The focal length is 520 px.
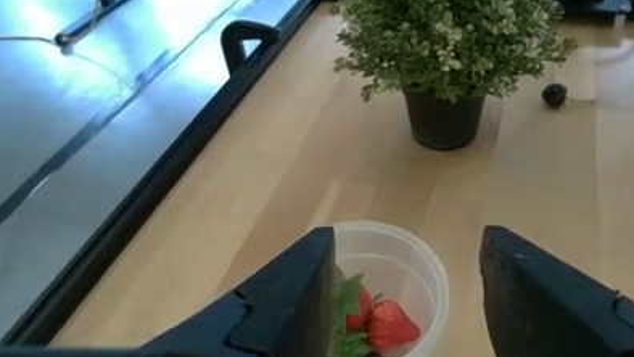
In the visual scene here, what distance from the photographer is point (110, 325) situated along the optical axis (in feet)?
1.33

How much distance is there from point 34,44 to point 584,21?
2.75 m

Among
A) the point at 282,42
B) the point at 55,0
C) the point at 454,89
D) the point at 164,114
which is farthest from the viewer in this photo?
the point at 55,0

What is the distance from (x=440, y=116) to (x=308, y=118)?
0.16 m

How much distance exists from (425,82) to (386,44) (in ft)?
0.14

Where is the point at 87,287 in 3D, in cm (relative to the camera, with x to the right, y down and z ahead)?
(-18.0, 8.6, 43.2)

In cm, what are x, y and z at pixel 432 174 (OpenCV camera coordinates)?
(10.7, -0.4, 47.5)

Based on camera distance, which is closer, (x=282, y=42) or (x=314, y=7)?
(x=282, y=42)

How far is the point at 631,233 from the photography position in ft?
1.28

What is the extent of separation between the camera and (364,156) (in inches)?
19.90

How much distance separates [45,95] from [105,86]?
0.25 metres

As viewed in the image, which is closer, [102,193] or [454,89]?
[454,89]

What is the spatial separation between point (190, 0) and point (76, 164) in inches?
52.04

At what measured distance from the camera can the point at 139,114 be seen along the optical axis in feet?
6.99

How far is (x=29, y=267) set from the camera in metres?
1.61

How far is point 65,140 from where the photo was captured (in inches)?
81.40

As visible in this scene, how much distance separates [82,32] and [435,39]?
2.77 m

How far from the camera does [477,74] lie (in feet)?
1.25

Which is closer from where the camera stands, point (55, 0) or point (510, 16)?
point (510, 16)

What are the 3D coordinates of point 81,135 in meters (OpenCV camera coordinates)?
(-0.897, -0.166, 2.070)

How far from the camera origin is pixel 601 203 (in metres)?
0.42

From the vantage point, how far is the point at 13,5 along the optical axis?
307.6 centimetres

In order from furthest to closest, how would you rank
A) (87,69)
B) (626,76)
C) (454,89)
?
(87,69) > (626,76) > (454,89)
